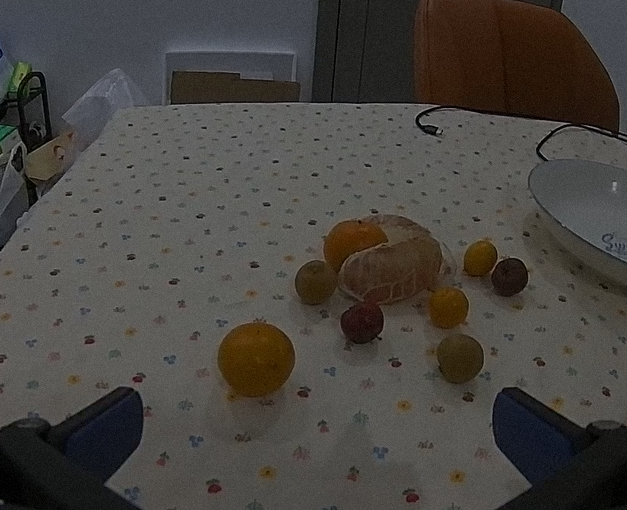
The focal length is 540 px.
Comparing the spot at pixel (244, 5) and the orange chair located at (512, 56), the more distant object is the spot at pixel (244, 5).
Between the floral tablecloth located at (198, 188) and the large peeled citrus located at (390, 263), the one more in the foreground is the large peeled citrus.
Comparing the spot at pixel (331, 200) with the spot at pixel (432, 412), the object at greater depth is the spot at pixel (331, 200).
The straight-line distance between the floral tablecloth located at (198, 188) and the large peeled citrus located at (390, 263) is 209 millimetres.
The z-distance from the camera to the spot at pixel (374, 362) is 298 millimetres.
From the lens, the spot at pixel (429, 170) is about 523 millimetres away.
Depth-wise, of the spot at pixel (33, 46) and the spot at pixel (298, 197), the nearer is the spot at pixel (298, 197).
